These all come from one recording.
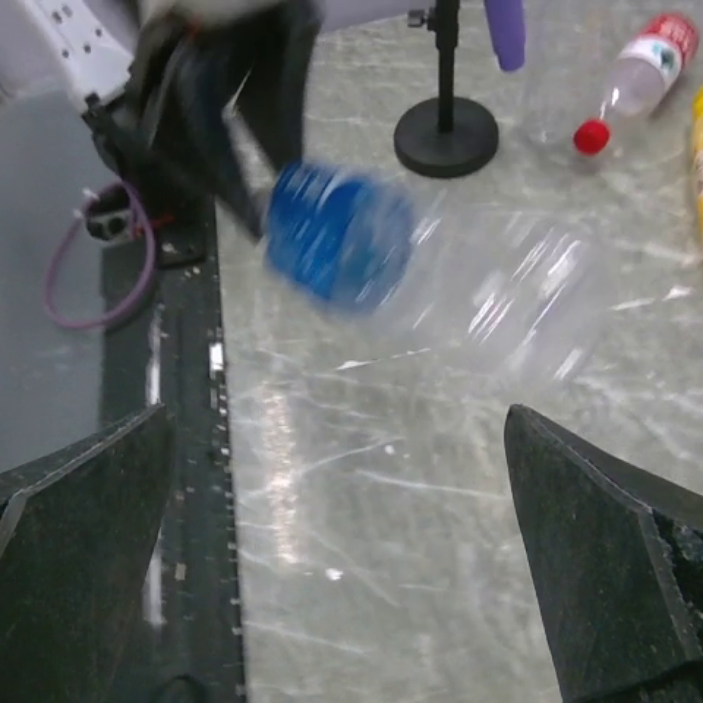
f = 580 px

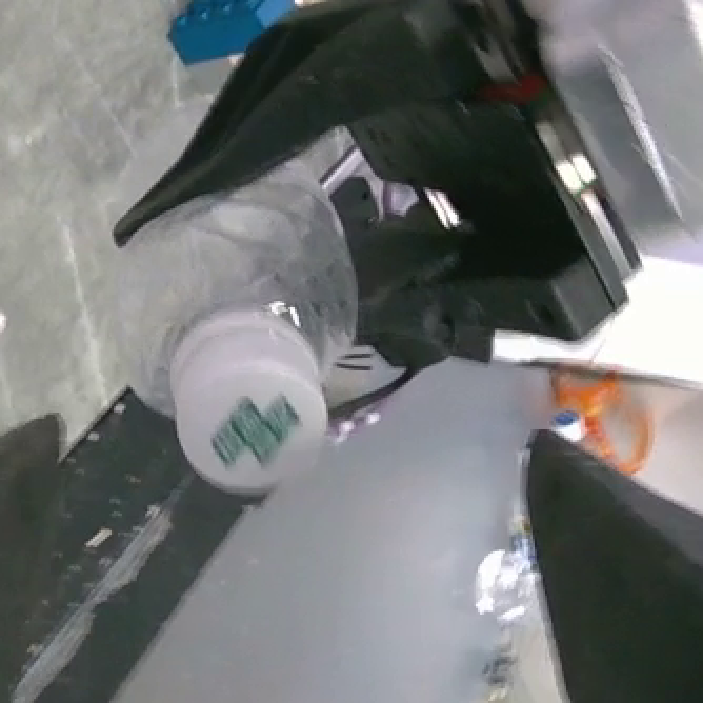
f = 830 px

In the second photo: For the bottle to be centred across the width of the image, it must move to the right.
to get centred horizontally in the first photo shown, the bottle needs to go left.
